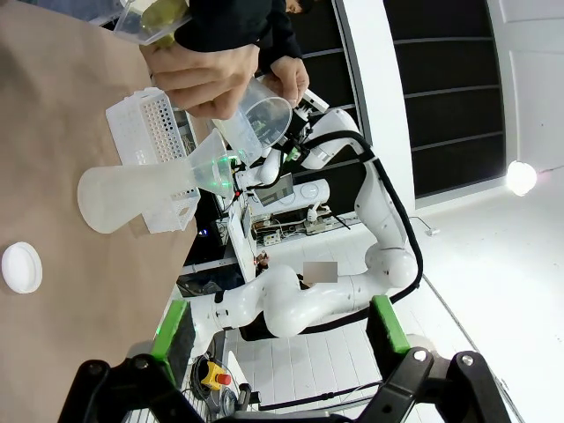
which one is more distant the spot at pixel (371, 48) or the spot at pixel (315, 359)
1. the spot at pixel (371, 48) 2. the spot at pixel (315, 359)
1
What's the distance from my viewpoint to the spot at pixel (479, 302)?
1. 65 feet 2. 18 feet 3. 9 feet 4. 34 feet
3
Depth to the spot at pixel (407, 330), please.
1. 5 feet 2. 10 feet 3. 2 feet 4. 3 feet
2
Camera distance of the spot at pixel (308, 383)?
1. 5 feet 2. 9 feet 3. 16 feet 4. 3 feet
2
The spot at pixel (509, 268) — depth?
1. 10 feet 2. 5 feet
1
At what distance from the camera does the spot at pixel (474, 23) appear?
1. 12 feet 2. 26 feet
1
